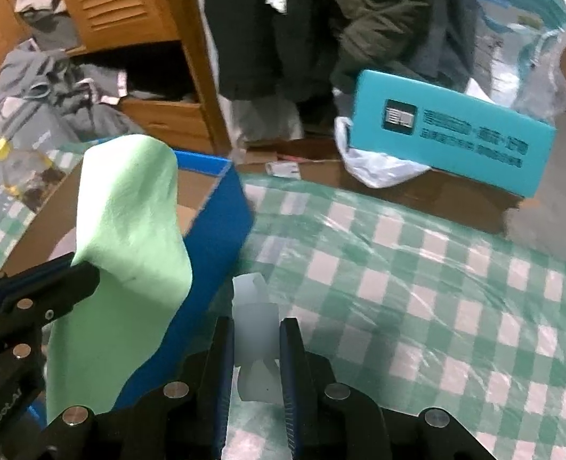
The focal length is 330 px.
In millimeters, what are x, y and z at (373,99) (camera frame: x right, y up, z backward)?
(144, 203, -472)

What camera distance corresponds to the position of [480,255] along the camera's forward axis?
34.2 cm

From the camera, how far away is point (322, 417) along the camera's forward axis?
69mm

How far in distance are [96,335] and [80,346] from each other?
13mm

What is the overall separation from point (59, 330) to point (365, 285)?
297mm

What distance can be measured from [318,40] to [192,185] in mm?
364

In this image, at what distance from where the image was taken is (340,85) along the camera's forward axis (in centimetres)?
49.3

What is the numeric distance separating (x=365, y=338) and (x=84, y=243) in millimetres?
277

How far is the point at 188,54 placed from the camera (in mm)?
707

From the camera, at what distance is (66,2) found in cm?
61.5

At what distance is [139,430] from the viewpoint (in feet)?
0.186

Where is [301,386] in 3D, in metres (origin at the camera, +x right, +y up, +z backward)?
(0.005, -0.041, -0.080)

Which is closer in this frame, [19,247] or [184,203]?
[19,247]

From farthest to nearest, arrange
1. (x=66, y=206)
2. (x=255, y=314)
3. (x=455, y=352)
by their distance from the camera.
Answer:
(x=66, y=206) > (x=455, y=352) > (x=255, y=314)

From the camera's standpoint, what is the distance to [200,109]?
83.9cm

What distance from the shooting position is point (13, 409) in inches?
2.51

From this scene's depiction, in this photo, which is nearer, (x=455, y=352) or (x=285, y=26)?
(x=455, y=352)

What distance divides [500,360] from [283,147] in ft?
2.339

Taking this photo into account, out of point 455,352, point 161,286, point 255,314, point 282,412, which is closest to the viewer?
point 255,314

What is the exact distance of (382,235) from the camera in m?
0.376

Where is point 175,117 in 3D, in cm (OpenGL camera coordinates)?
(-31.2, 33.7, -89.9)

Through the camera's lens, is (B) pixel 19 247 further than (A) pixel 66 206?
No

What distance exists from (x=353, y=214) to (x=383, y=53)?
0.256 m
